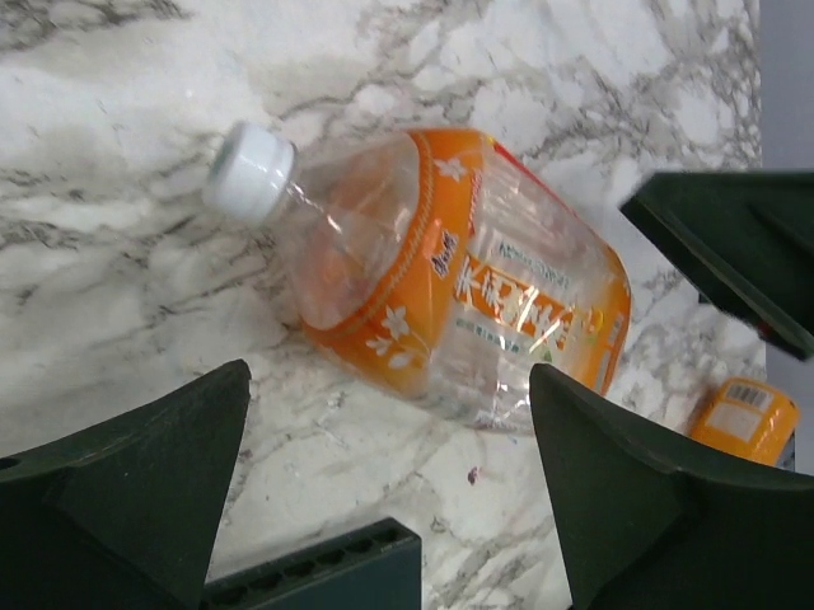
If the white cap seen at x=249, y=174 tows the small orange bottle seen at x=751, y=420 behind it, which way is the pair heading in the image, left or right?
Answer:
left
Would pushing the small orange bottle seen at x=751, y=420 to the right, as seen from the camera, move it toward the white cap seen at x=249, y=174?
Answer:
no
If detections are sorted by top-left-origin y in ascending order, which comes first, the small orange bottle seen at x=751, y=420 or the white cap seen at x=249, y=174?
Answer:
the white cap
If a sensor reports each object's distance from the lens in meters, which reading would be higher, the white cap seen at x=249, y=174 or the small orange bottle seen at x=751, y=420?
Answer:
the small orange bottle
In a depth visualization where nearer surfaces are drawn brighter, which would appear darker, the small orange bottle seen at x=751, y=420 or the white cap seen at x=249, y=174?
Answer:
the small orange bottle
